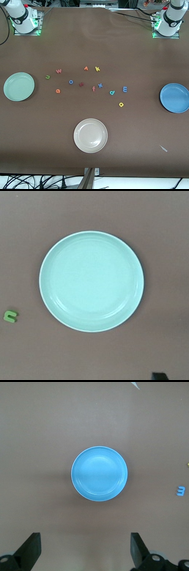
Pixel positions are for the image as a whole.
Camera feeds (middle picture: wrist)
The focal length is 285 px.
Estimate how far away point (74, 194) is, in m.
0.53
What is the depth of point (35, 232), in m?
0.55
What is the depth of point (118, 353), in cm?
59.5
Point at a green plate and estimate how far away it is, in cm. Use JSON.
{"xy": [92, 281], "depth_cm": 55.8}
